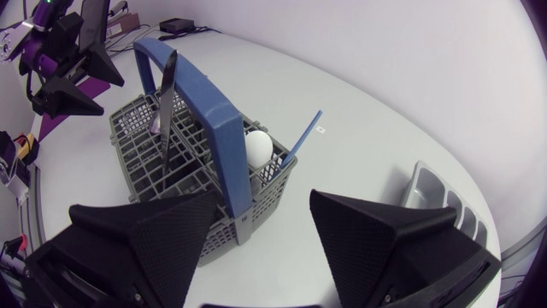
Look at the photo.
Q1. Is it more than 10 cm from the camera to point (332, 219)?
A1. no

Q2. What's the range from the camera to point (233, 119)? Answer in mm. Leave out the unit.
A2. 84

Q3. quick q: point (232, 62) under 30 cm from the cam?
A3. no

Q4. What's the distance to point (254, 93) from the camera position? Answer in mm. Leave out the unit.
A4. 463

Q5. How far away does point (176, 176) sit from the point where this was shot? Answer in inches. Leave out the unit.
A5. 6.4

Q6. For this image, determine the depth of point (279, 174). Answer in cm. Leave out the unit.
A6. 17.0

